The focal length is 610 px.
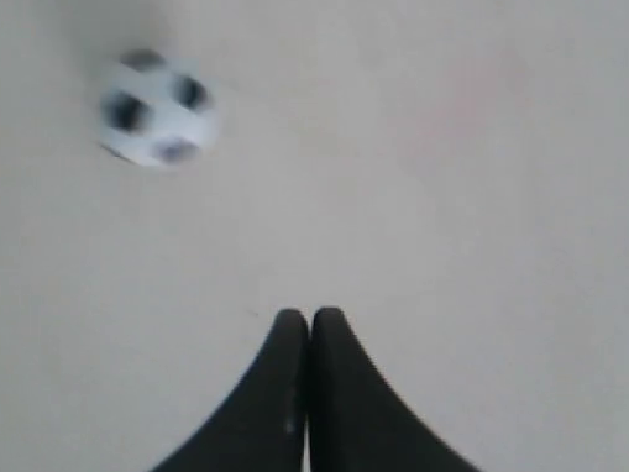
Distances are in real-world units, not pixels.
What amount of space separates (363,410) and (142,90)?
4.40 inches

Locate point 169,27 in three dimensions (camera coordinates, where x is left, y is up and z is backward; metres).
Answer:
(0.046, 0.067, -0.192)

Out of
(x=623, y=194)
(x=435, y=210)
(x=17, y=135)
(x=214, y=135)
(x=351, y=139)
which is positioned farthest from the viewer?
(x=623, y=194)

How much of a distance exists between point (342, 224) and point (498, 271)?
0.084 metres

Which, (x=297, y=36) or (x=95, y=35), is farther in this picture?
(x=297, y=36)

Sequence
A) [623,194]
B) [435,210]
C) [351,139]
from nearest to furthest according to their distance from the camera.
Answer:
1. [351,139]
2. [435,210]
3. [623,194]

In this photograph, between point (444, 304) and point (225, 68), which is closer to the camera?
point (225, 68)

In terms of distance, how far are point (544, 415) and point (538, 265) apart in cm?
8.1

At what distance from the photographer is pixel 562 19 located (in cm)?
25.4

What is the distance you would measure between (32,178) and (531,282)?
214 millimetres

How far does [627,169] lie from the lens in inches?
11.52

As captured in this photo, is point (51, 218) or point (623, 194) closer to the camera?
point (51, 218)

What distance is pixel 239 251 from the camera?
219 millimetres

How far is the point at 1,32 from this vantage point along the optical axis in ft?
0.571

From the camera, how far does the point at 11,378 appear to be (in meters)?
0.197

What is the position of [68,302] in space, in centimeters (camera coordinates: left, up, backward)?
(7.9, -2.1, -19.9)

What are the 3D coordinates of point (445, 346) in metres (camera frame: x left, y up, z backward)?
(-0.057, -0.048, -0.272)

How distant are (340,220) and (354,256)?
1.6cm

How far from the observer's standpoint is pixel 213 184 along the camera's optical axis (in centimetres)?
20.9

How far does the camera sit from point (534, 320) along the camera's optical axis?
29.2 cm

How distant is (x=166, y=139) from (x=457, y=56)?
128mm

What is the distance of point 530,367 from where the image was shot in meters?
0.299

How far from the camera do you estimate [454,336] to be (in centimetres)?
27.3
